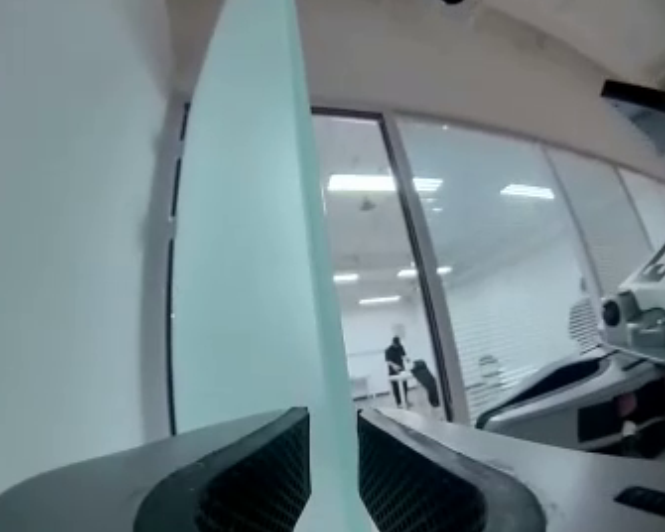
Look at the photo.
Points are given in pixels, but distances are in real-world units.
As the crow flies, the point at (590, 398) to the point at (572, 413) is 1.2 cm.
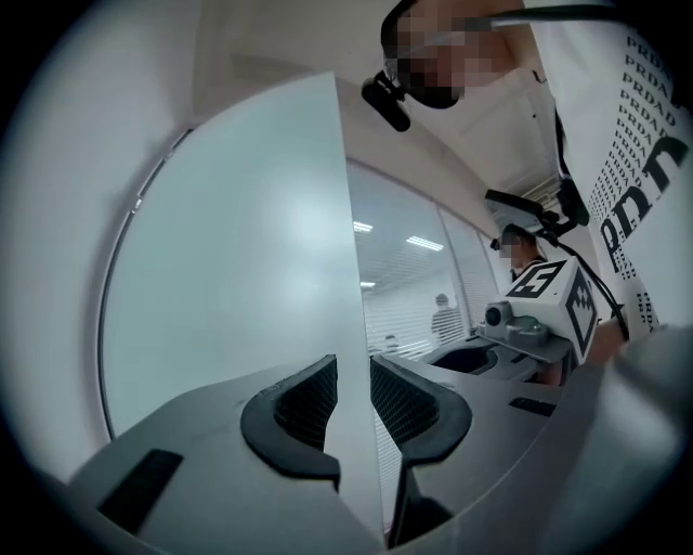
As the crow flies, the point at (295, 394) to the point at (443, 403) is 6.1 cm.
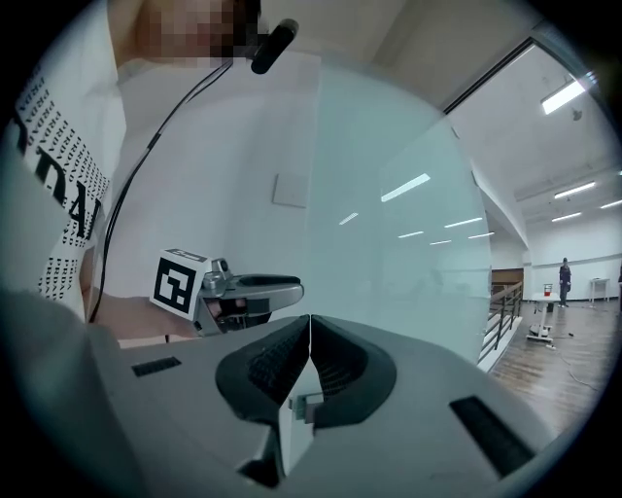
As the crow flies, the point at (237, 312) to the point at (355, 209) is 35.3 cm.
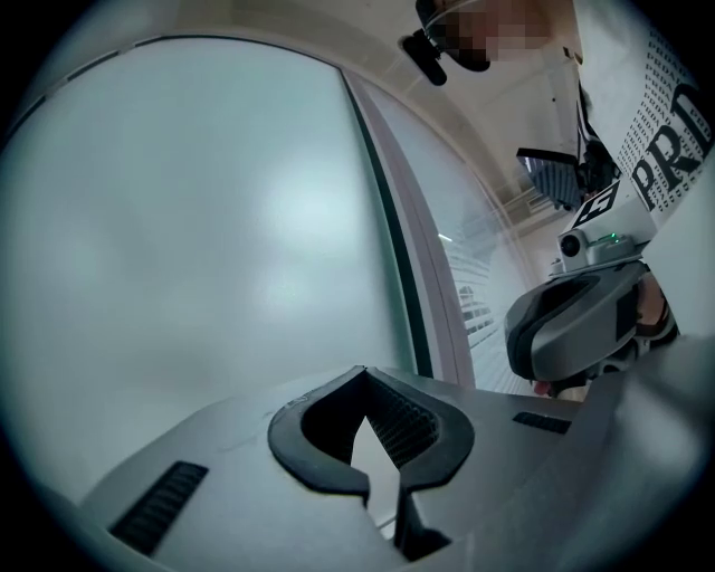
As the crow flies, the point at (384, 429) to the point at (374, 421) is 1.2 cm.
